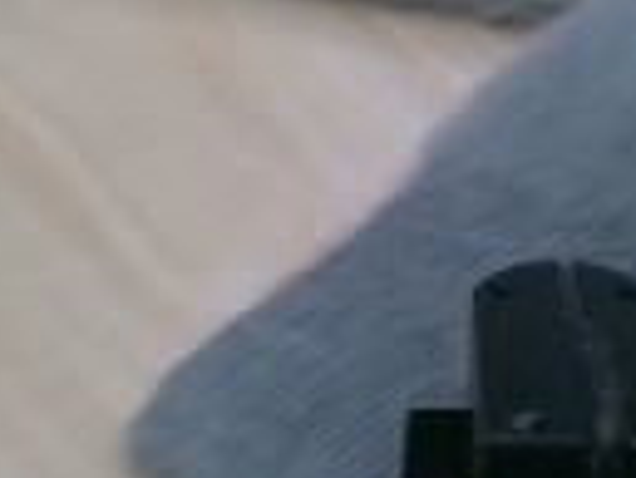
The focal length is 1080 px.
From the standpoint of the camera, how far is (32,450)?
6.69 inches

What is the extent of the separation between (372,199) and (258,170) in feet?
0.072

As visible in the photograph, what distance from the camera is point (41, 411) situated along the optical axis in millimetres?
174

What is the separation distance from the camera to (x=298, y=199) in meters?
0.189

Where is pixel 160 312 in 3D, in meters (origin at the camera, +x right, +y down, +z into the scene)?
(-0.025, 0.012, 0.180)

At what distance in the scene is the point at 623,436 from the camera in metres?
0.076

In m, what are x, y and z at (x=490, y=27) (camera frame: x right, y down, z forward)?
(0.034, -0.041, 0.205)

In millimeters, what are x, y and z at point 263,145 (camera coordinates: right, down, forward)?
(-9, -17, 197)

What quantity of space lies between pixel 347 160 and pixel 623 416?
11.8cm

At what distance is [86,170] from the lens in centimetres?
20.0

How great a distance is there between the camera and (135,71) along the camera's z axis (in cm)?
21.2

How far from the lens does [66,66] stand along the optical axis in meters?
0.216

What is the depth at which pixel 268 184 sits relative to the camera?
192 mm

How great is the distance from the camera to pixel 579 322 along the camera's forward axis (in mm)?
94
